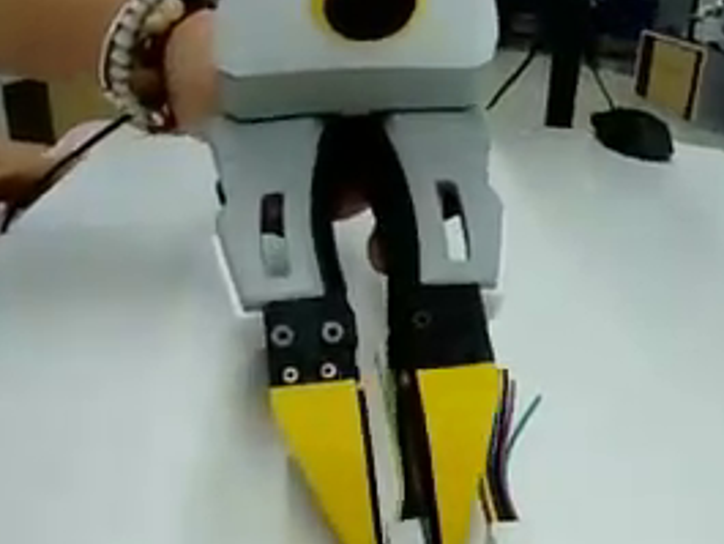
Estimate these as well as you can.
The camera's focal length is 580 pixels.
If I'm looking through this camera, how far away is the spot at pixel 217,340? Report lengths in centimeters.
22.2 centimeters
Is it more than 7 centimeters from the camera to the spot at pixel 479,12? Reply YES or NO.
YES
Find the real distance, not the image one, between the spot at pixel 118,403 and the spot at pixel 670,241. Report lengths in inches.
11.8 inches
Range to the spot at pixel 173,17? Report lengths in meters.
0.202 meters
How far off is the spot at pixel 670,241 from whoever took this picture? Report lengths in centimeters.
30.9 centimeters
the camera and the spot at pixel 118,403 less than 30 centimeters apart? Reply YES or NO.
YES
